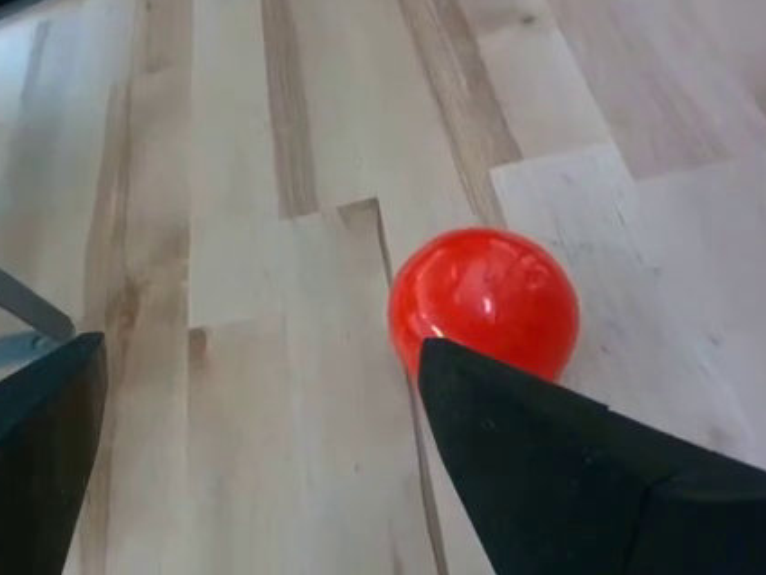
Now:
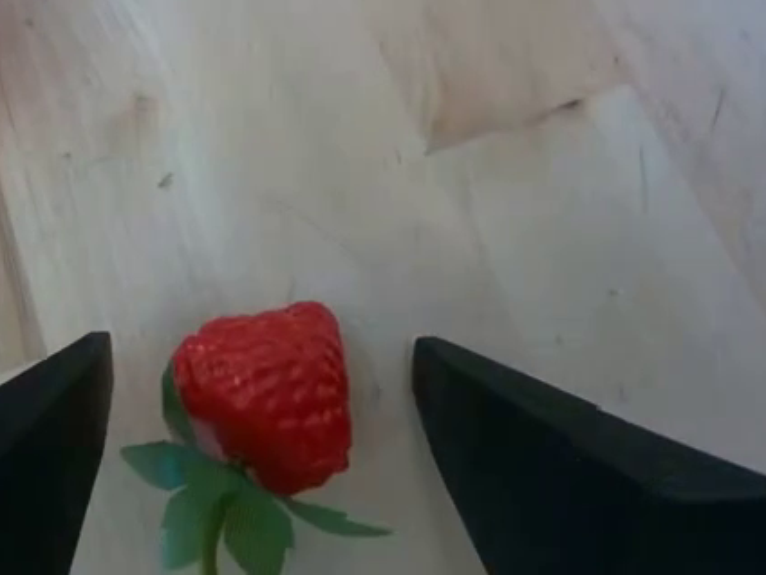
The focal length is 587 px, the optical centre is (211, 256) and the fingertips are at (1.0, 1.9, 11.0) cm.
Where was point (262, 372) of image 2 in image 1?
out of view
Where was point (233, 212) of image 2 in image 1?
out of view
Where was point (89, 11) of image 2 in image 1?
[661, 349]
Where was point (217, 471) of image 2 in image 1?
out of view
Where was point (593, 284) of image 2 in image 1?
out of view
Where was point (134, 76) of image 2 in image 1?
[710, 413]
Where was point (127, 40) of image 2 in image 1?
[699, 380]
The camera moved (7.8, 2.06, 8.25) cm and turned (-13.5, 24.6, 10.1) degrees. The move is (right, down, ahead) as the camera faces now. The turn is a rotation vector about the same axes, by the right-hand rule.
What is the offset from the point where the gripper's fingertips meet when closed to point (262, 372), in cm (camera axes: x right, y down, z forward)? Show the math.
In image 1: out of view, so can't triangulate
Estimated depth ≈ 8.7 cm
Right of the camera = (x − centre x) × depth / focal length = (262 − 211) × 8.7 / 587 = 0.8 cm
Down from the camera = (y − centre y) × depth / focal length = (372 − 256) × 8.7 / 587 = 1.7 cm
Offset = (right, down, depth) − fingertips = (0.8, 1.7, 8.7) − (1.0, 1.9, 11.0) = (-0.2, -0.2, -2.3) cm
Is that point where the fingertips would close? yes
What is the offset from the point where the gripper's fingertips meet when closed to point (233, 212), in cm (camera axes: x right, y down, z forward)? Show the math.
In image 1: out of view, so can't triangulate
Estimated depth ≈ 12.0 cm
Right of the camera = (x − centre x) × depth / focal length = (233 − 211) × 12.0 / 587 = 0.4 cm
Down from the camera = (y − centre y) × depth / focal length = (212 − 256) × 12.0 / 587 = -0.9 cm
Offset = (right, down, depth) − fingertips = (0.4, -0.9, 12.0) − (1.0, 1.9, 11.0) = (-0.6, -2.8, 1.0) cm
Is that point where the fingertips would close? no
